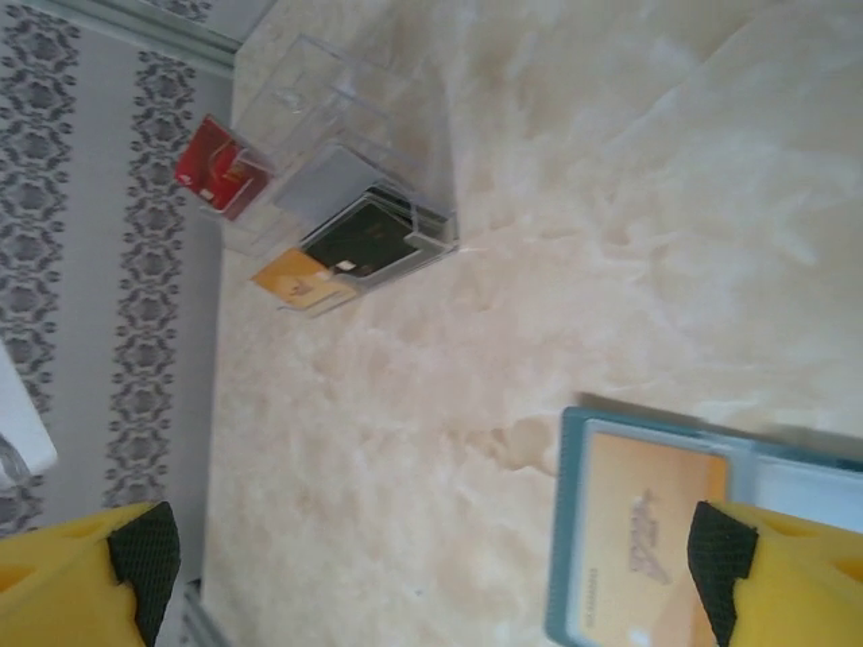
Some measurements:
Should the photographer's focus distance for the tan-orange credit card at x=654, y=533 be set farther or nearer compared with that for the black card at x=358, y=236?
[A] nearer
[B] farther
[A] nearer
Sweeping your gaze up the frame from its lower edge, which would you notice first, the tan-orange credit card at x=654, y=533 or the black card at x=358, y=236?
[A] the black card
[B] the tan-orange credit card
[B] the tan-orange credit card
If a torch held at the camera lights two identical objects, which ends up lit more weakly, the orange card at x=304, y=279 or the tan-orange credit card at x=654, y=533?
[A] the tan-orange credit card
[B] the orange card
[B] the orange card
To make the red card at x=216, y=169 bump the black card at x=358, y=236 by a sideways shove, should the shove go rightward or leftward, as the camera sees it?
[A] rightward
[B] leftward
[A] rightward
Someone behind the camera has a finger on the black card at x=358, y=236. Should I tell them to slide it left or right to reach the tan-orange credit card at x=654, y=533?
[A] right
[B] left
[A] right
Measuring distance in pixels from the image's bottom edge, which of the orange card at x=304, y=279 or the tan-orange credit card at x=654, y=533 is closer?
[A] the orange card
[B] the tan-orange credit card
[B] the tan-orange credit card
